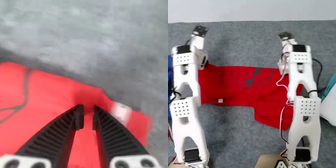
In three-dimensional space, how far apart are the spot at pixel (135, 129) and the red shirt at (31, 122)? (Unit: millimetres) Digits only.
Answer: 84
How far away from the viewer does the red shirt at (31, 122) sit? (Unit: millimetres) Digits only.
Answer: 131
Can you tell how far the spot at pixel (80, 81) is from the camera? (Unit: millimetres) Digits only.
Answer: 122
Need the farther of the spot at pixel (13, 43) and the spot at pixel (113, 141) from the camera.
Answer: spot at pixel (13, 43)
